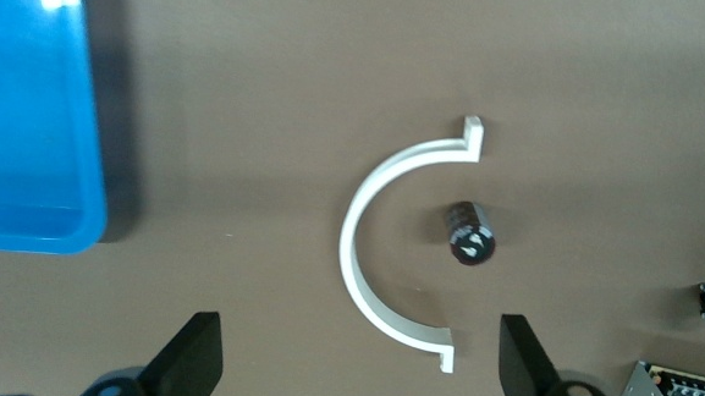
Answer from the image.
Q: How far the fingers are from the capacitor at (x=471, y=231)?
A: ~158 millimeters.
Q: Sideways move to line up with the curved white plastic bracket at (x=348, y=243), please.
A: 19 millimeters to the left.
Q: How far past the fingertips, in the pointing direction, is the curved white plastic bracket at (x=348, y=243)?
A: ~173 millimeters.
